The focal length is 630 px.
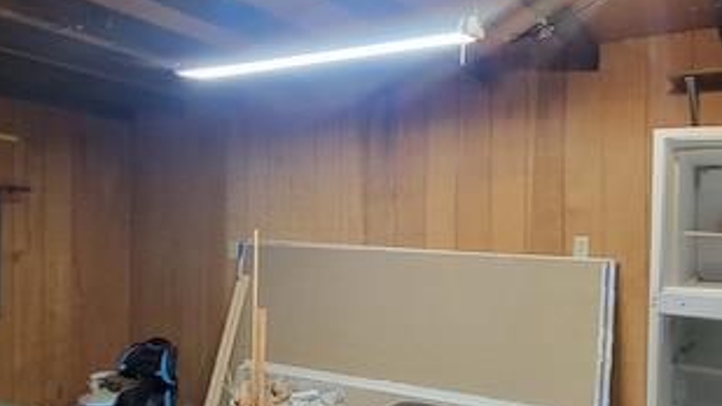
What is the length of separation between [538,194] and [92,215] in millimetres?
3249

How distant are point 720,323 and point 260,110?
9.88 ft

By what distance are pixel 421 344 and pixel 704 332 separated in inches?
56.7

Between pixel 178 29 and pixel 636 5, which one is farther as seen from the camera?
pixel 178 29

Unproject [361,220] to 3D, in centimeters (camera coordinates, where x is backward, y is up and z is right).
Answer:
(-382, -11, 2)

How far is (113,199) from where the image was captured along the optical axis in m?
4.88

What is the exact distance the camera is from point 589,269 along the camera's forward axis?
296 centimetres

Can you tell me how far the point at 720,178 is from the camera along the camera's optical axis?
2.48 meters

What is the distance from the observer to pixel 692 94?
8.70 ft

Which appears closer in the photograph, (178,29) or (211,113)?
(178,29)

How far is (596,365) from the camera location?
2873mm

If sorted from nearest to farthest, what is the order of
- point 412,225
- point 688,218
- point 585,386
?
point 688,218 → point 585,386 → point 412,225

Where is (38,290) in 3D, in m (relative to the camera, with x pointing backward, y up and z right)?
(-4.48, -0.59, -2.14)

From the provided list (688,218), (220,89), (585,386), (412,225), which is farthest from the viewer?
(220,89)

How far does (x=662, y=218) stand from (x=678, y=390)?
0.75m

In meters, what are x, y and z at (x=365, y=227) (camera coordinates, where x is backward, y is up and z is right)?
(-3.80, -0.15, 0.05)

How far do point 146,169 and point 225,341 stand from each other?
157 cm

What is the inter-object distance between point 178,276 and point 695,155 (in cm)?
359

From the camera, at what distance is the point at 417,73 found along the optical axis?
358cm

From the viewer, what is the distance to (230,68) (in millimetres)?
3467

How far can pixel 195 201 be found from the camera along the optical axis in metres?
4.61

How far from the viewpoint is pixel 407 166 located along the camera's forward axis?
3.64m
